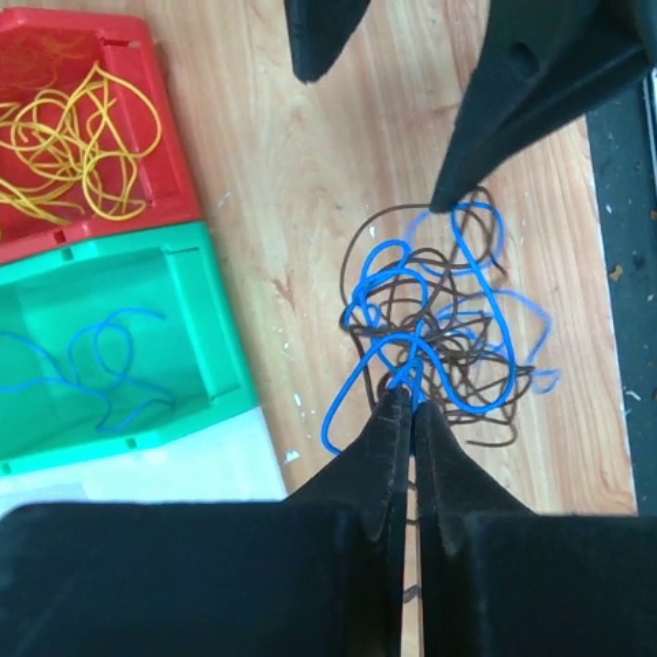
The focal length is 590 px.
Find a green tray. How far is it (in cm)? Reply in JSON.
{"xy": [23, 430], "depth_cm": 39.7}
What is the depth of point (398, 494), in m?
0.087
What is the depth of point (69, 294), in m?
0.413
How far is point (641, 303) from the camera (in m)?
0.377
